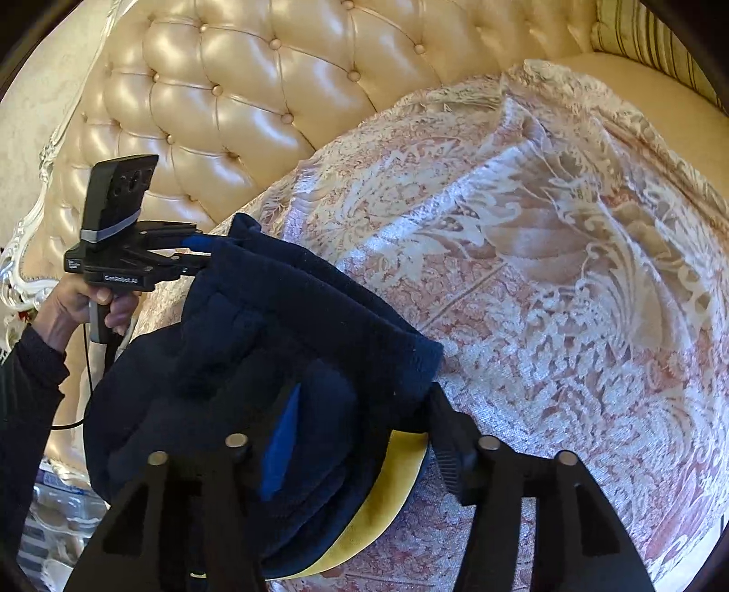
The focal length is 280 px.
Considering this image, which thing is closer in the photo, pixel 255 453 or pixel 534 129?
pixel 255 453

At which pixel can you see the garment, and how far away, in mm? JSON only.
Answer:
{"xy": [291, 327], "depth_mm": 146}

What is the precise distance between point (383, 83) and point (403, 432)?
466 mm

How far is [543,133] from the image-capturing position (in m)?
0.159

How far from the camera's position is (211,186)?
0.431 meters

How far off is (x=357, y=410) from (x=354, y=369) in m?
0.019

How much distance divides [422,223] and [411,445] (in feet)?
0.437

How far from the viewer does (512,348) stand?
0.379 feet

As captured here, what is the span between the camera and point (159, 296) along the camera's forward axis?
42.0 cm

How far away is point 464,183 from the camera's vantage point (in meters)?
0.172

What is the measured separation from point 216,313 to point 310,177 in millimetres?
219

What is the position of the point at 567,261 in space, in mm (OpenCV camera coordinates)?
(107, -25, 115)

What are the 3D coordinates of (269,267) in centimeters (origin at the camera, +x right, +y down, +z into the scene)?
(-5.0, -2.3, 14.8)

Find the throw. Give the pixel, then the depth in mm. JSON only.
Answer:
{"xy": [546, 255], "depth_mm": 123}

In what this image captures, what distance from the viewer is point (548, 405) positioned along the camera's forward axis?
9.7cm

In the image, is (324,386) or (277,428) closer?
(277,428)

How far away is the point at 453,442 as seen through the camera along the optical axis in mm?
77

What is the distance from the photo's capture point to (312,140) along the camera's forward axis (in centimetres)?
40.2

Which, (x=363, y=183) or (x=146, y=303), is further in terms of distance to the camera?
(x=146, y=303)
